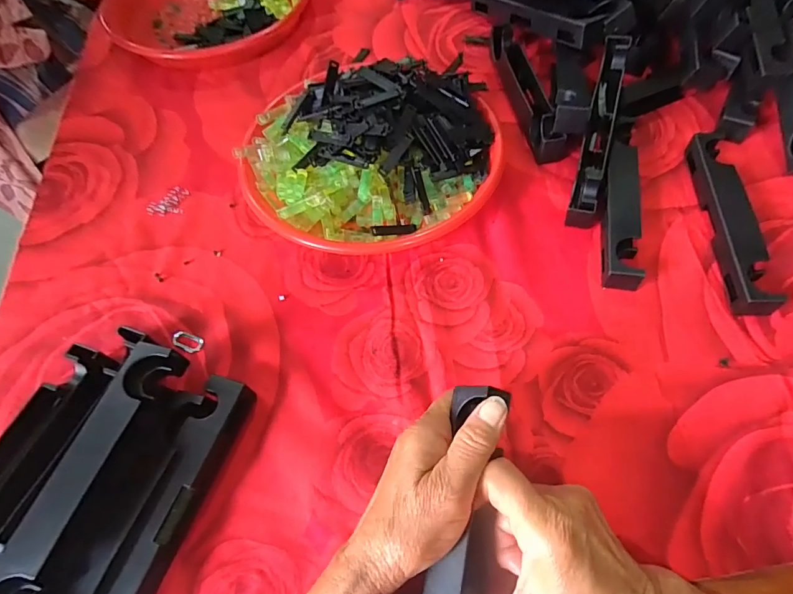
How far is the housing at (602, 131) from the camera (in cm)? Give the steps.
Opposite edges: (623, 36), (580, 228)
Actual size ≈ 18.9 cm
Size in pixels = √((623 - 580)² + (228 - 36)²) = 197 px
Focal length ≈ 430 px
Distance from the camera = focal length × actual size / size in pixels = 430 × 18.9 / 197 = 41.3 cm
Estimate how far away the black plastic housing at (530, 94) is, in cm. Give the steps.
Opposite edges: (495, 25), (557, 162)
Actual size ≈ 16.3 cm
Size in pixels = √((557 - 495)² + (162 - 25)²) = 150 px
Distance from the camera = focal length × actual size / size in pixels = 430 × 16.3 / 150 = 46.7 cm
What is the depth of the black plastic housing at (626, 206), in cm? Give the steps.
Opposite edges: (623, 142), (623, 290)
Actual size ≈ 13.8 cm
Size in pixels = 290 - 142 = 148 px
Distance from the camera = focal length × actual size / size in pixels = 430 × 13.8 / 148 = 40.1 cm
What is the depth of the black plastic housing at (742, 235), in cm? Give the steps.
Opposite edges: (697, 134), (762, 316)
Actual size ≈ 17.8 cm
Size in pixels = √((762 - 697)² + (316 - 134)²) = 193 px
Distance from the camera = focal length × actual size / size in pixels = 430 × 17.8 / 193 = 39.7 cm
